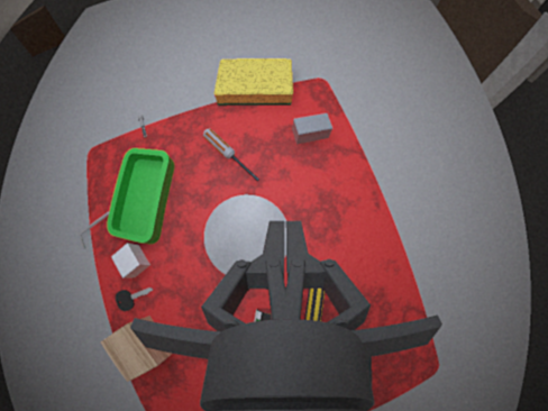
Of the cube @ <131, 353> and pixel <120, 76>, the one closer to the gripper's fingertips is the cube @ <131, 353>.
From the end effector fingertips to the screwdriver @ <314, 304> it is 144 mm.
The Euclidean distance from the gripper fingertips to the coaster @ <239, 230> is 144 mm.
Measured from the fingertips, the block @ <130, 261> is 205 mm away.
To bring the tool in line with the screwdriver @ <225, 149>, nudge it left.
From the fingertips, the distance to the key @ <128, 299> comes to 246 mm.
